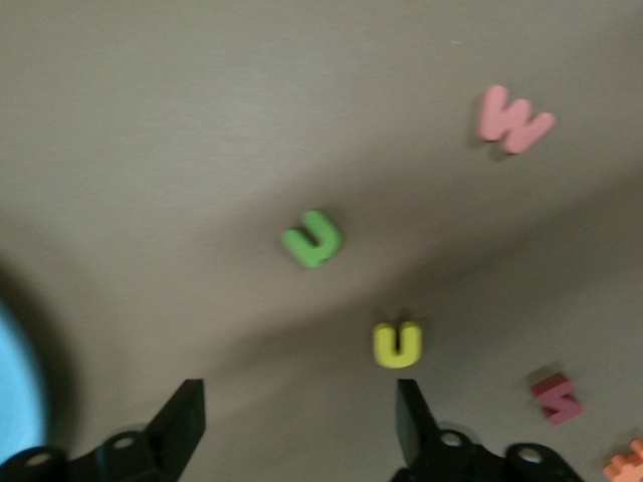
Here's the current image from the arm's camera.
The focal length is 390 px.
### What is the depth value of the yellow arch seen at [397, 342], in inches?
Approx. 8.5 inches

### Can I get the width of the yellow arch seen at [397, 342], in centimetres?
Approx. 2.6 centimetres

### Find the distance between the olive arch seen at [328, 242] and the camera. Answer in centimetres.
Approx. 19.7 centimetres

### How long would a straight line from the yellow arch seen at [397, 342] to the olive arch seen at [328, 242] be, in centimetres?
Approx. 7.1 centimetres

